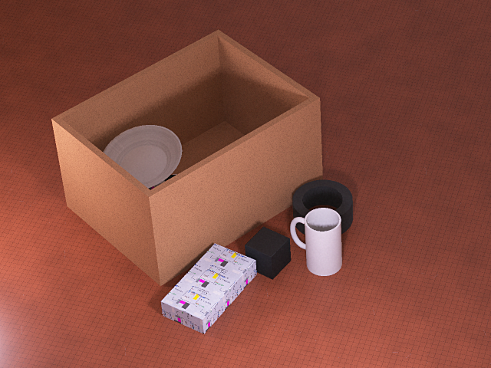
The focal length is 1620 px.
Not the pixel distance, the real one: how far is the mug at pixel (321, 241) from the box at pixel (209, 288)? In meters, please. 0.22
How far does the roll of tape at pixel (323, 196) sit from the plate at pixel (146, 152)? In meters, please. 0.35
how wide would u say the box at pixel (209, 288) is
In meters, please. 0.10
